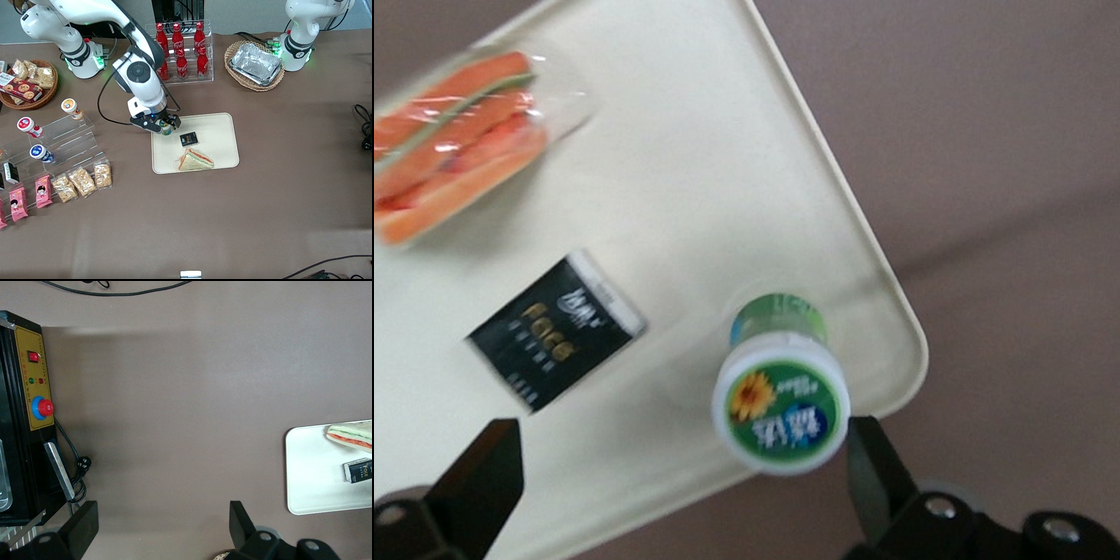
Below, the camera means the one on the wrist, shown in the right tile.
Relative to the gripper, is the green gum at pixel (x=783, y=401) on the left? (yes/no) No
